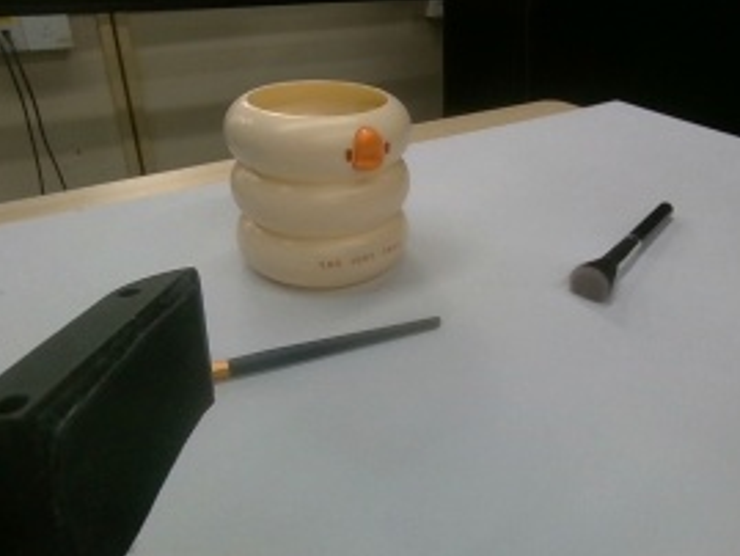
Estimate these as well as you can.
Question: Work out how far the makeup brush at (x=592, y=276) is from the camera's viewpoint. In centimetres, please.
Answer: The depth is 34.1cm.

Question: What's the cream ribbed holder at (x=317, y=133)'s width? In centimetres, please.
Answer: roughly 9.6cm

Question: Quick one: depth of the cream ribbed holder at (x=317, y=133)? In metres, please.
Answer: 0.294m.

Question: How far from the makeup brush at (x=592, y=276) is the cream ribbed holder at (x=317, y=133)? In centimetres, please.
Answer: 17.2cm

